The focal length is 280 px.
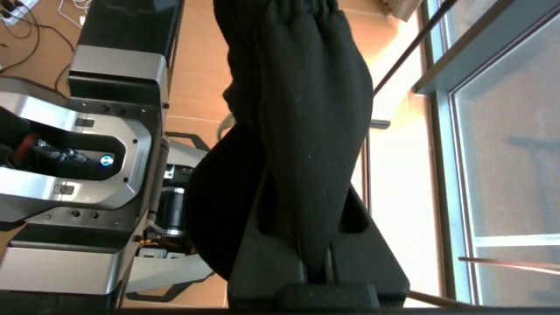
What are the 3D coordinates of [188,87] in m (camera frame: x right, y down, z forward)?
(-0.443, -0.350, 1.385)

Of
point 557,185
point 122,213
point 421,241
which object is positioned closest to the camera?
point 122,213

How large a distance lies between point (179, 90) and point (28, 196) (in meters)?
1.09

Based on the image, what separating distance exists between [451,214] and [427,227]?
0.385ft

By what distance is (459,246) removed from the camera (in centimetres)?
121.2

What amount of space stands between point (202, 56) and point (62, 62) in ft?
2.38

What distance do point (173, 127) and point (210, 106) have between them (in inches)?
7.88

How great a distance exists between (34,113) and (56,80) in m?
1.32

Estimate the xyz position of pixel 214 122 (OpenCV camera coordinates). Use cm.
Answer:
(-30.4, -17.2, 134.8)

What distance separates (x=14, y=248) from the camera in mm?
354

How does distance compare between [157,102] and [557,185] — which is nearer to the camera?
[157,102]

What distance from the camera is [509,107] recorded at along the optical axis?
1110 millimetres

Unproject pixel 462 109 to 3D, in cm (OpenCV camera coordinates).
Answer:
(92.9, -24.4, 141.0)

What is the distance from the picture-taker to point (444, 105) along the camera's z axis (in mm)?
1466

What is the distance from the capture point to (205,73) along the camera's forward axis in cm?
141.9

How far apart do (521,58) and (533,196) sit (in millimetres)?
538

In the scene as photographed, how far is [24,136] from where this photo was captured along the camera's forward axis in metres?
0.34

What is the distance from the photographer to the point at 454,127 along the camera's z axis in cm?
142.8

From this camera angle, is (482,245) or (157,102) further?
(482,245)

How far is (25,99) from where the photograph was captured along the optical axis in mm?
386

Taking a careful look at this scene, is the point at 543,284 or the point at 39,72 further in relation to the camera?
the point at 39,72

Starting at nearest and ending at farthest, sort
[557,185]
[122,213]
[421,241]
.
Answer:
[122,213], [557,185], [421,241]

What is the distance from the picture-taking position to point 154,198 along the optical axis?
19.90 inches
